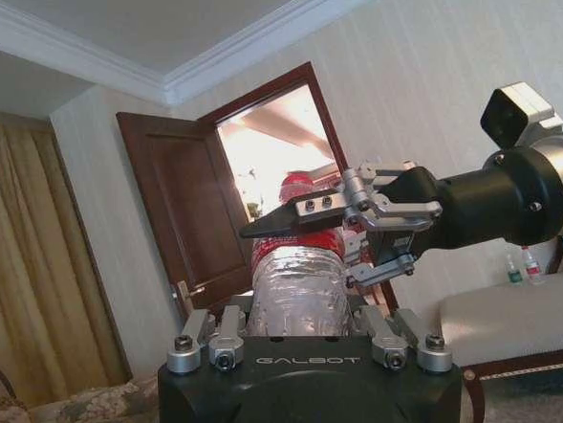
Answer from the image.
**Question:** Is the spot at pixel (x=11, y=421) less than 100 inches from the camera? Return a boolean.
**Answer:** true

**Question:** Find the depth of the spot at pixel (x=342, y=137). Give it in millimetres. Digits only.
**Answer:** 2399

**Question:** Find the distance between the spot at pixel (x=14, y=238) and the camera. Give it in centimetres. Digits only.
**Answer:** 221.0

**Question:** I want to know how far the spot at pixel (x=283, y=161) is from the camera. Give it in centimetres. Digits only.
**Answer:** 267.7

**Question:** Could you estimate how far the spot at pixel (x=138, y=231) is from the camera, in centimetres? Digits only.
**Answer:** 209.7

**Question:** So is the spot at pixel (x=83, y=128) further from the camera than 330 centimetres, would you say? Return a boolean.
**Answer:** false

